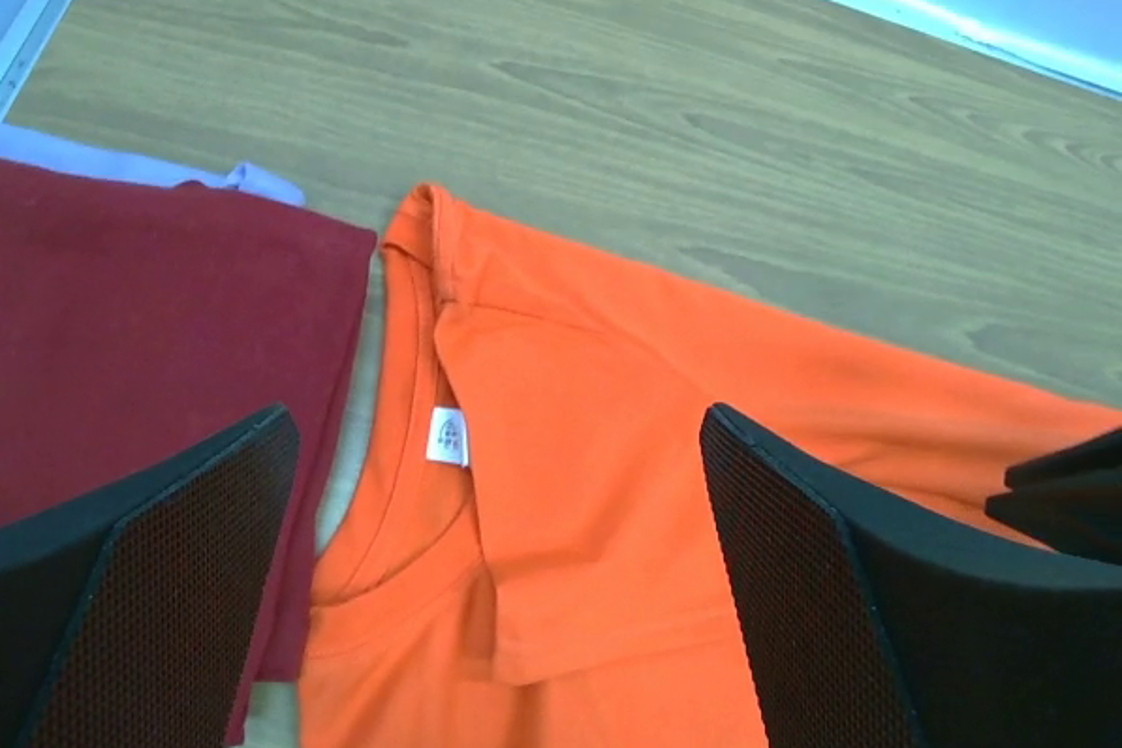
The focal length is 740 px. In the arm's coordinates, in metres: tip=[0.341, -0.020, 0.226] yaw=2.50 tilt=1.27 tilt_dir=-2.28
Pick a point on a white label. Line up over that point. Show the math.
White label: pixel (448, 429)
Where the gripper would land: (415, 537)
Gap right in the picture ≈ 0.011 m
Gap up in the picture ≈ 0.050 m
Picture right, in the arm's axes = (cos(yaw), sin(yaw)) = (cos(2.50), sin(2.50)) = (-0.801, 0.598)
Picture up, in the arm's axes = (-sin(yaw), cos(yaw)) = (-0.598, -0.801)
Move = gap right · picture right + gap up · picture up = 0.011 · (-0.801, 0.598) + 0.050 · (-0.598, -0.801) = (-0.039, -0.033) m
Goal = tip + move = (0.341, -0.020) + (-0.039, -0.033) = (0.302, -0.053) m
Length of the move = √((-0.039)² + (-0.033)²) = 0.051 m
Already lined up (within 0.02 m)? 0.051 ≥ 0.02, so no
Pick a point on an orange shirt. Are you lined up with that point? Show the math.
Orange shirt: pixel (523, 611)
Where the gripper would land: (415, 537)
Gap right in the picture ≈ 0.048 m
Gap up in the picture ≈ -0.032 m
Picture right, in the arm's axes = (cos(yaw), sin(yaw)) = (cos(2.50), sin(2.50)) = (-0.801, 0.598)
Picture up, in the arm's axes = (-sin(yaw), cos(yaw)) = (-0.598, -0.801)
Move = gap right · picture right + gap up · picture up = 0.048 · (-0.801, 0.598) + (-0.032) · (-0.598, -0.801) = (-0.019, 0.054) m
Goal = tip + move = (0.341, -0.020) + (-0.019, 0.054) = (0.322, 0.034) m
Length of the move = √((-0.019)² + 0.054²) = 0.057 m
Lined up (within 0.02 m)? 0.057 ≥ 0.02, so no
